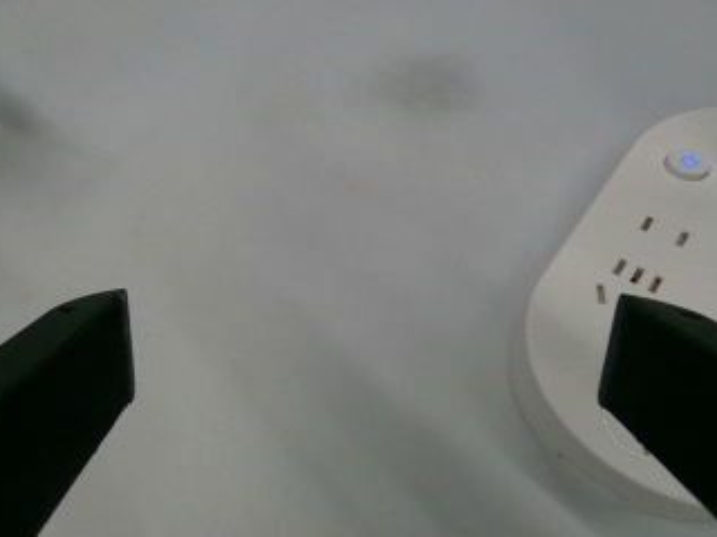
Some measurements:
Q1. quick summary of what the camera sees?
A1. Two dark gripper fingers over a pale grey surface, with a white rounded power strip with socket slots and a blue-lit button partly in view on the right.

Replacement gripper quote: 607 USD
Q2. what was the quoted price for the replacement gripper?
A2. 607 USD

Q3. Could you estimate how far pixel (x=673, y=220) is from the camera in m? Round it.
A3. 0.20 meters

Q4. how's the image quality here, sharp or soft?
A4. It's a bit soft and grainy, with dull, dim lighting.

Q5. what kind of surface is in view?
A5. a plain light grey surface

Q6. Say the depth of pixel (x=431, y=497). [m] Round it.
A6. 0.18 meters

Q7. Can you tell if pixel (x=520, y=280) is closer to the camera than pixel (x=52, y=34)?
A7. yes

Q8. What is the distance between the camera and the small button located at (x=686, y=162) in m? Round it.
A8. 0.21 meters

